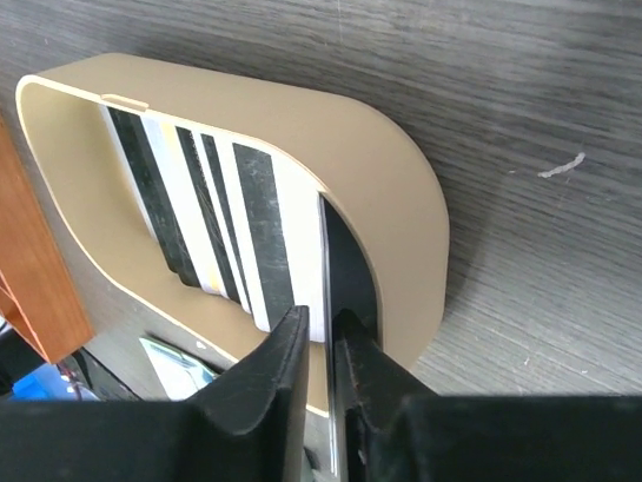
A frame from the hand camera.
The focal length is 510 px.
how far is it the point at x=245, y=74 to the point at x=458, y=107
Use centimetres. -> Straight line: 8.1 centimetres.
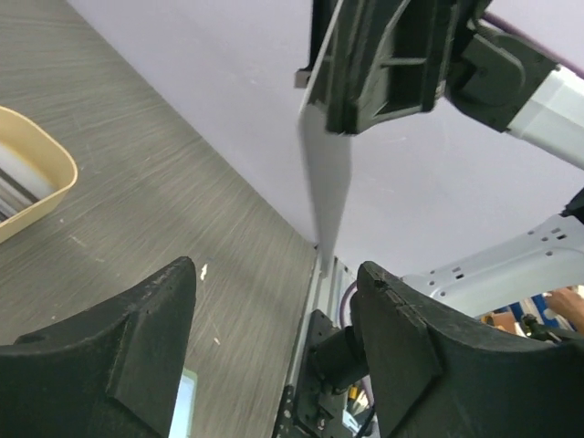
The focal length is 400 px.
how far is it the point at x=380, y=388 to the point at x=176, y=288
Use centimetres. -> Straight line: 6.8 centimetres.
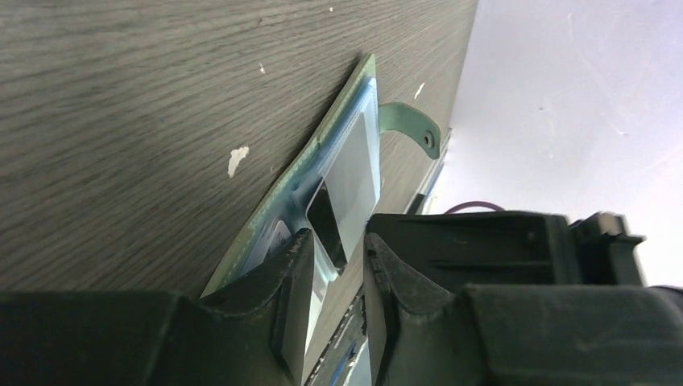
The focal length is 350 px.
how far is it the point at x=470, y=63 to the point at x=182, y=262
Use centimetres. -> Straight line: 56.1 centimetres.
